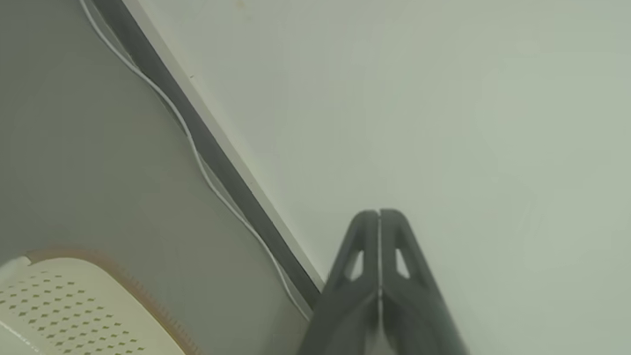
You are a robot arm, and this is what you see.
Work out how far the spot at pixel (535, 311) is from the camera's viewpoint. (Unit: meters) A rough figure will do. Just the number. 0.81
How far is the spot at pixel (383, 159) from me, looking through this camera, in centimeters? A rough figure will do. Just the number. 73
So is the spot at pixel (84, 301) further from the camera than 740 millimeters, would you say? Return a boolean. false
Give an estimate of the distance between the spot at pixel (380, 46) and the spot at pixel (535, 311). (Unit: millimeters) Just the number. 612
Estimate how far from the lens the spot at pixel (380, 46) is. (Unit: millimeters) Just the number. 630
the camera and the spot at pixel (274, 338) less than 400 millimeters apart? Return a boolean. false
